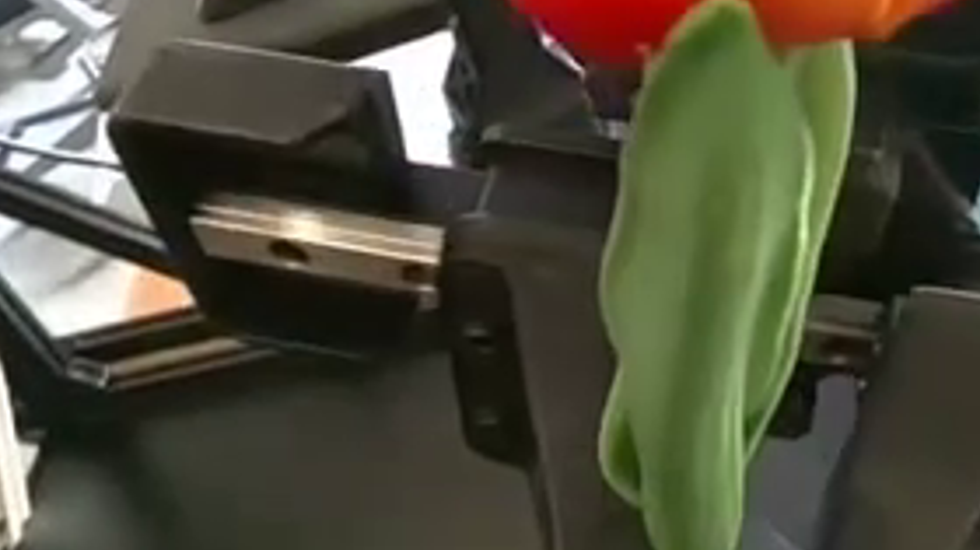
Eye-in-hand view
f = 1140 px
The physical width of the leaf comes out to 1.8 cm.
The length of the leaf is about 4.0 cm.
